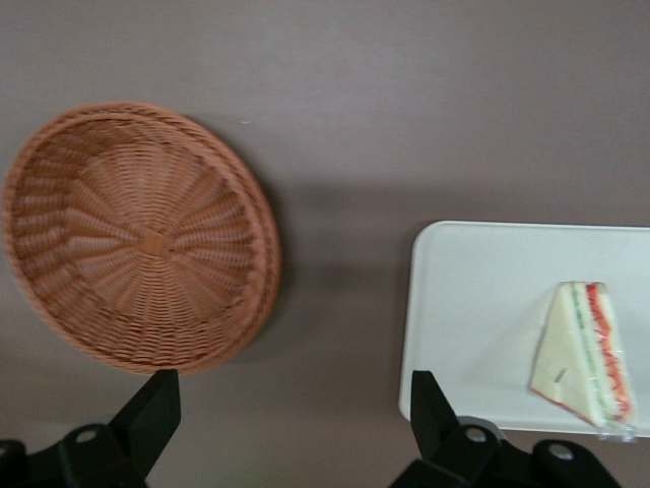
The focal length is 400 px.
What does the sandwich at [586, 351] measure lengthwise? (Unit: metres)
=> 0.145 metres
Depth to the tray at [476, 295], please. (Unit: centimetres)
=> 44.8 centimetres
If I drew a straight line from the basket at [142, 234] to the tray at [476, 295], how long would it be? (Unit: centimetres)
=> 38.3 centimetres
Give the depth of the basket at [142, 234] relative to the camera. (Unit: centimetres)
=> 43.7 centimetres
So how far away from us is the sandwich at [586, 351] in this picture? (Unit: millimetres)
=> 399 millimetres
